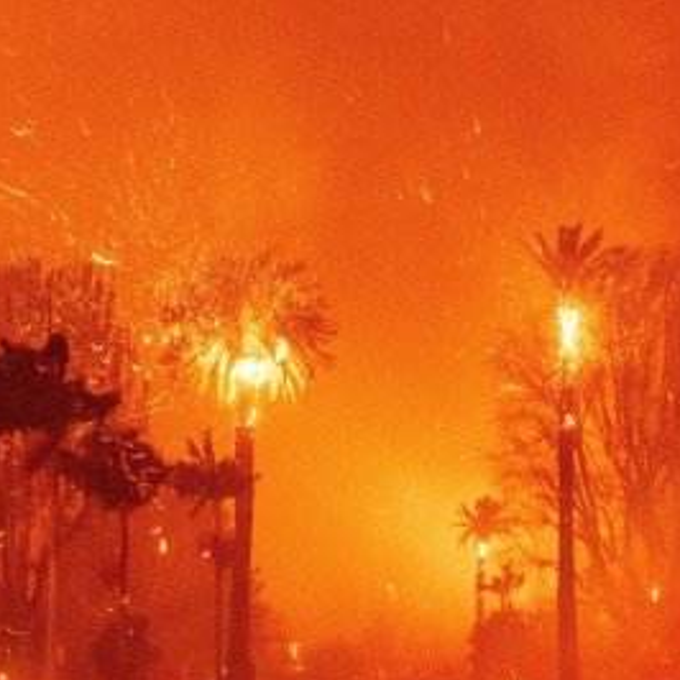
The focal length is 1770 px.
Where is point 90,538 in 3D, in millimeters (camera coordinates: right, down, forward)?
(-10072, 8006, 71026)

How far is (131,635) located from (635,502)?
64.0 feet

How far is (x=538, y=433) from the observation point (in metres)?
64.9

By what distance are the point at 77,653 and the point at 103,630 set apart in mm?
2655

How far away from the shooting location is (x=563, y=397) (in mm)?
59235

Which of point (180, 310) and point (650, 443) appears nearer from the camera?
point (180, 310)

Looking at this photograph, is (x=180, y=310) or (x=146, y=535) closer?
(x=180, y=310)

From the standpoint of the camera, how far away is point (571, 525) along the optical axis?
59.4 meters

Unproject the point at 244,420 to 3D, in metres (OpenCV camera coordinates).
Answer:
(-2.98, 2.51, 54.91)

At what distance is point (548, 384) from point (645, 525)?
770 cm

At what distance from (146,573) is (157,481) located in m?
36.6

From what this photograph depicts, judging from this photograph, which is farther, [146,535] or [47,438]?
[146,535]

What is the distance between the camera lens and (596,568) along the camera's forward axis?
6871 cm

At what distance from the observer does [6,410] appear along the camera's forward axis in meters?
34.1

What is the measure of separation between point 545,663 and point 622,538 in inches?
545

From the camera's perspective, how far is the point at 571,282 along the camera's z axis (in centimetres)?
5787

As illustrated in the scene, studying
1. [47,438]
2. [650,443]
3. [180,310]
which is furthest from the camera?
[650,443]

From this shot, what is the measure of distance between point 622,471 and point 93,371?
72.5 ft

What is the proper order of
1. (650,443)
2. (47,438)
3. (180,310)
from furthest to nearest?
(650,443)
(180,310)
(47,438)

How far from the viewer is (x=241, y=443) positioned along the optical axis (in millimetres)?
54932

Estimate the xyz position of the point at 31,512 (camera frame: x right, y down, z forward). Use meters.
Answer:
(-10.12, 5.67, 57.75)

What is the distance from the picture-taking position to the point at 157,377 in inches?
2120

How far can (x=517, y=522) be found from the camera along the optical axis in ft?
229
